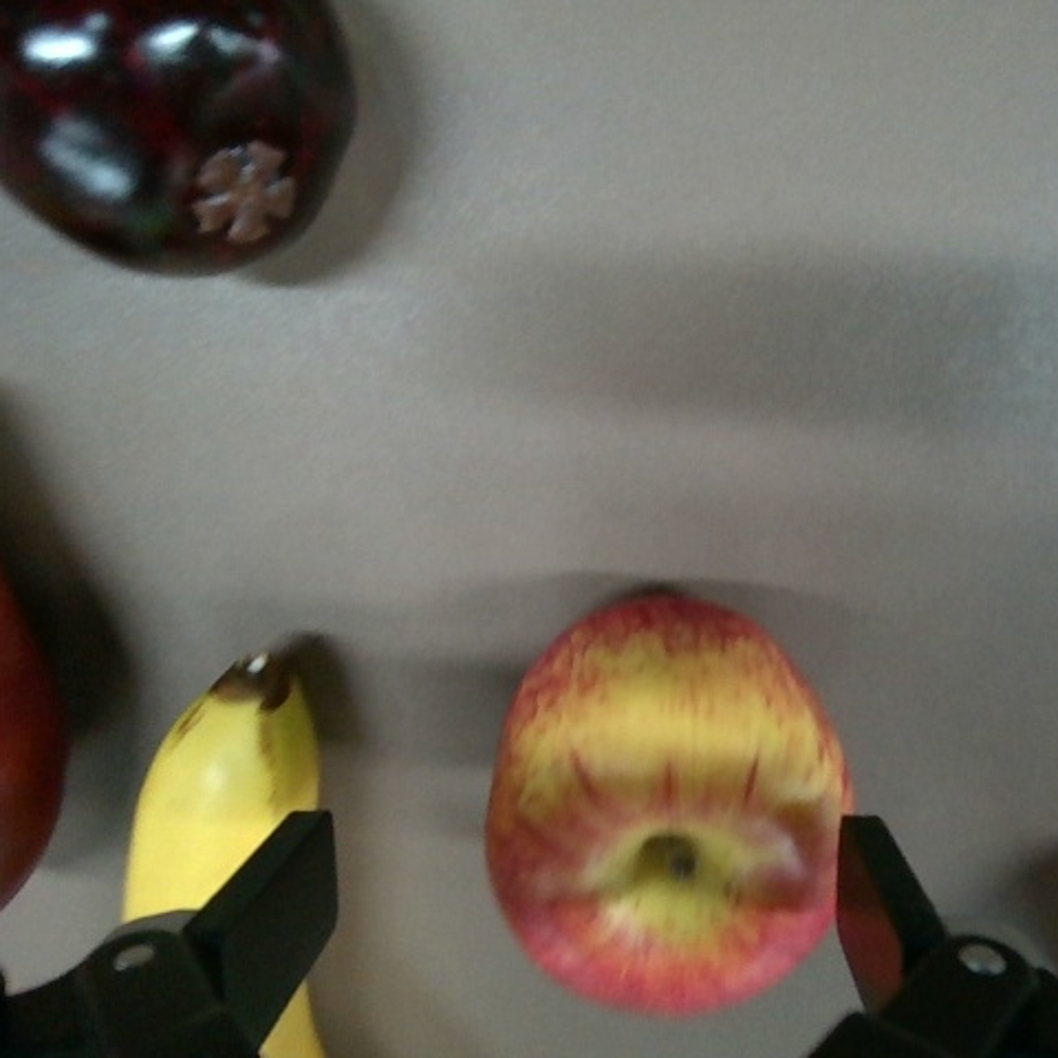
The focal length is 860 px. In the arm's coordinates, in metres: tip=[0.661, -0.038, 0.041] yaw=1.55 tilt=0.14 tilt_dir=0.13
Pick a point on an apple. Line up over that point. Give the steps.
Apple: at (671, 834)
Going straight down, the gripper lands at: (586, 861)
Gap right in the image ~ 0.016 m
Gap up in the image ~ 0.014 m
Image right, in the arm's axes = (cos(yaw), sin(yaw)) = (cos(1.55), sin(1.55)) = (0.021, 1.000)
Image up, in the arm's axes = (-sin(yaw), cos(yaw)) = (-1.000, 0.021)
Move = gap right * image right + gap up * image up = 0.016 * (0.021, 1.000) + 0.014 * (-1.000, 0.021) = (-0.014, 0.016) m
Target = tip + move = (0.661, -0.038) + (-0.014, 0.016) = (0.647, -0.022) m
Length of the move = sqrt((-0.014)**2 + 0.016**2) = 0.021 m
Lined up to begin with (within 0.02 m)? 0.021 >= 0.02, so no
